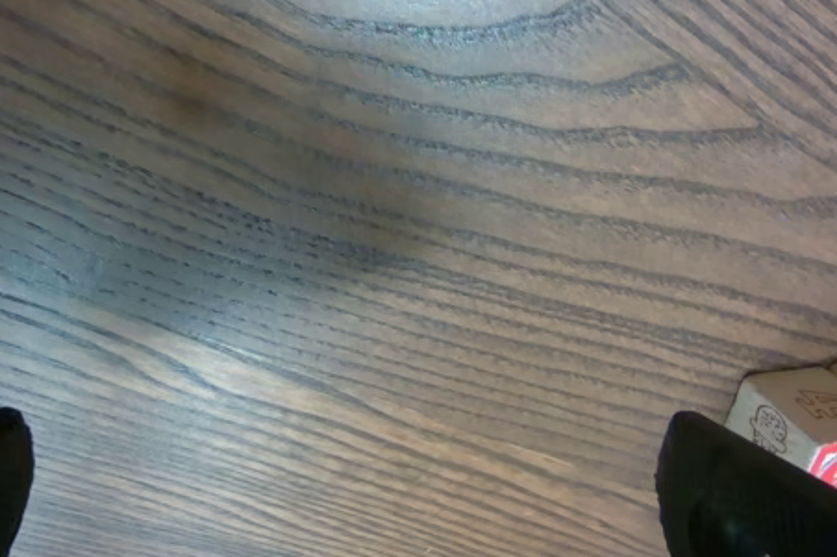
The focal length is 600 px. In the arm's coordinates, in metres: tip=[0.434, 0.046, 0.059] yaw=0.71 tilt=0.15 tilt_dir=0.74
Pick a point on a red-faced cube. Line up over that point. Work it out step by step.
Red-faced cube: at (800, 413)
Where the gripper would land: (294, 250)
Error right in the image ≈ 0.153 m
Error up in the image ≈ -0.058 m
Image right, in the arm's axes = (cos(yaw), sin(yaw)) = (cos(0.71), sin(0.71)) = (0.758, 0.652)
Image up, in the arm's axes = (-sin(yaw), cos(yaw)) = (-0.652, 0.758)
Move = error right × image right + error up × image up = 0.153 × (0.758, 0.652) + (-0.058) × (-0.652, 0.758) = (0.154, 0.056) m
New position = tip + move = (0.434, 0.046) + (0.154, 0.056) = (0.588, 0.102) m
Length of the move = √(0.154² + 0.056²) = 0.164 m
Lined up before moving (within 0.02 m)? 0.164 ≥ 0.02, so no
